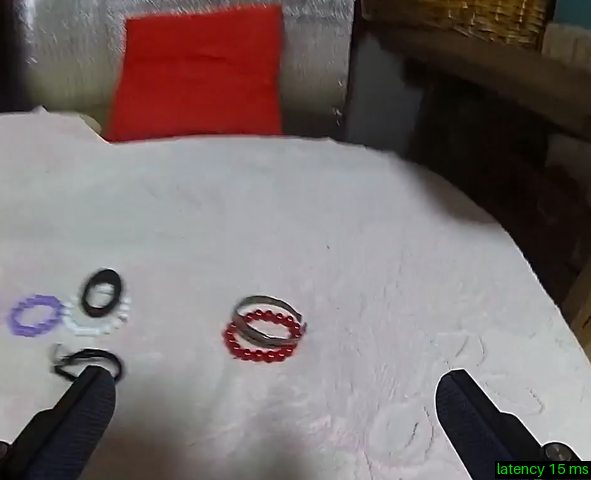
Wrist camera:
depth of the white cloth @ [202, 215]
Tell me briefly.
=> 0.466 meters or so.
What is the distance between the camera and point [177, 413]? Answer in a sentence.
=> That's 0.241 meters.
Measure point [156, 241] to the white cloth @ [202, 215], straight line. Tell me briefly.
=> Just about 0.078 meters.
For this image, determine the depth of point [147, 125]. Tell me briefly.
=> Estimated at 0.793 meters.
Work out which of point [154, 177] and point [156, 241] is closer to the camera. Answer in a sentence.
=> That would be point [156, 241].
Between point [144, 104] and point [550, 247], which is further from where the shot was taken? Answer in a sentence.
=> That would be point [144, 104].
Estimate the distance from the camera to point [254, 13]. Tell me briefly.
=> 0.869 meters or so.
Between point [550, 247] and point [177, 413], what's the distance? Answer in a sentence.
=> My estimate is 0.749 meters.
